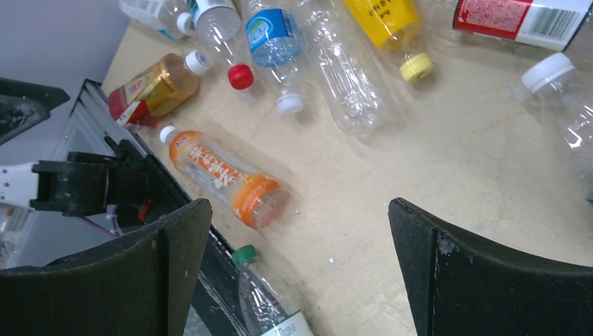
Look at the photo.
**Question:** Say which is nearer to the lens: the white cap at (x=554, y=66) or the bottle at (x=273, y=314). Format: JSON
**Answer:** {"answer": "white cap"}

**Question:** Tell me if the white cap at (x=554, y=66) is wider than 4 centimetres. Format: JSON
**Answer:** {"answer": false}

